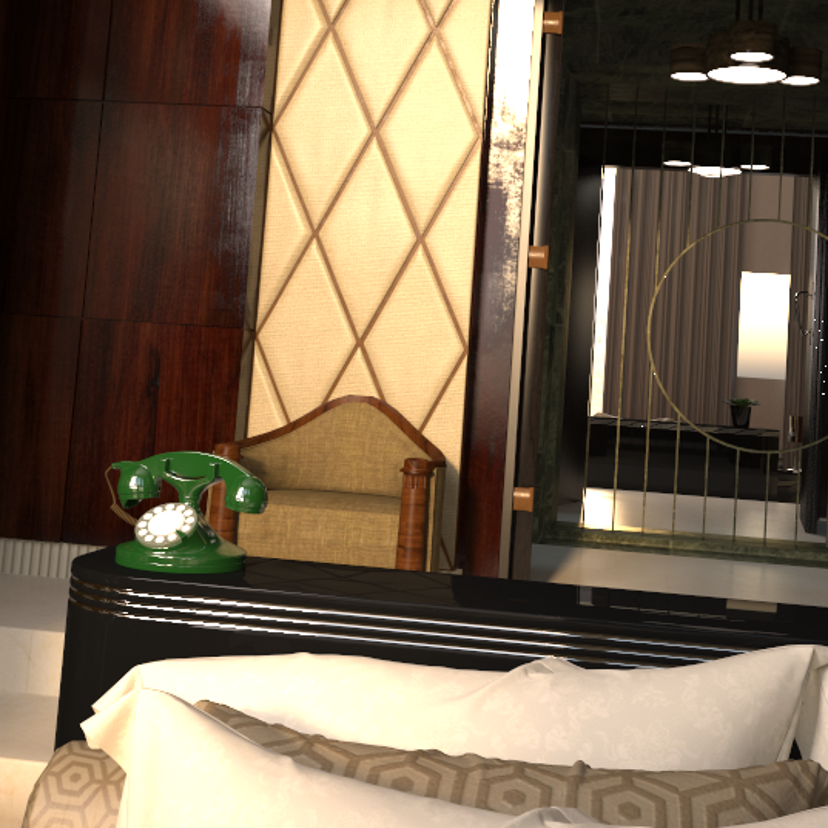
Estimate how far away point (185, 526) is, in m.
1.562
